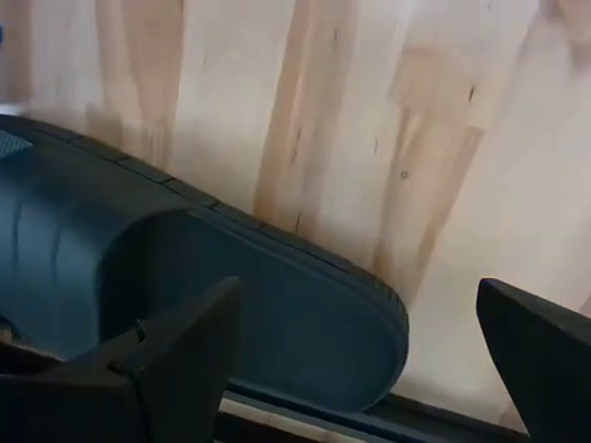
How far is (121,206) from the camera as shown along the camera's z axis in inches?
6.51

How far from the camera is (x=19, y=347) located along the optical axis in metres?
0.251

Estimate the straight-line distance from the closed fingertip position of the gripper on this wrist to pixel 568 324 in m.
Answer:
0.050

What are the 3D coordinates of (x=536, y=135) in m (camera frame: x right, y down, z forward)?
(0.105, -0.037, 0.165)

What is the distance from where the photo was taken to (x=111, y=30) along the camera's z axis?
7.04 inches

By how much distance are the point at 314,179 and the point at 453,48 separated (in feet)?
0.267

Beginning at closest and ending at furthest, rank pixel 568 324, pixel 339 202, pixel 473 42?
pixel 568 324 < pixel 473 42 < pixel 339 202

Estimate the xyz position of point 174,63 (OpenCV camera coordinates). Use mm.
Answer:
(-53, -70, 180)

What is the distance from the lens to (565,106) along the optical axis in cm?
15.9

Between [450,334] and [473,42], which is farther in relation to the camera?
[450,334]

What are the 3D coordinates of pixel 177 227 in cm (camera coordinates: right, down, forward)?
(-5.2, 0.3, 18.1)

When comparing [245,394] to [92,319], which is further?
[245,394]

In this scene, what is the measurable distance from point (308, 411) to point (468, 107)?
0.573 ft

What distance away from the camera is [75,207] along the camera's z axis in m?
0.163

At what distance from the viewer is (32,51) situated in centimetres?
18.8

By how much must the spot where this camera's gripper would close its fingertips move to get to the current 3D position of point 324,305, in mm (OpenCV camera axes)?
(-4, 20, 79)

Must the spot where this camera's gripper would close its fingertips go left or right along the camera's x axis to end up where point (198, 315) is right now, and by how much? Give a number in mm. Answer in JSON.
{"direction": "left", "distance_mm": 37}

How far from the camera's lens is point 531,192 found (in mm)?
175

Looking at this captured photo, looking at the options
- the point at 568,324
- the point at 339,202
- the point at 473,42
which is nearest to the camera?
the point at 568,324

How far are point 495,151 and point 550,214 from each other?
0.042 m

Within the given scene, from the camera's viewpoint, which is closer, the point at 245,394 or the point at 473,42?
the point at 473,42

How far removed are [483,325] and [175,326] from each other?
0.075 m

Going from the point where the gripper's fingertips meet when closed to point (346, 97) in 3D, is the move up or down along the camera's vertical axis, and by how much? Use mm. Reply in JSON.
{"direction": "up", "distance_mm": 74}

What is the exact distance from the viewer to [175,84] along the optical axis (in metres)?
0.184

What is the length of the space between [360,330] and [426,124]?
3.91 inches

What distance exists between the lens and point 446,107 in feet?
0.550

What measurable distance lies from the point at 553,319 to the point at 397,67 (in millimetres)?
124
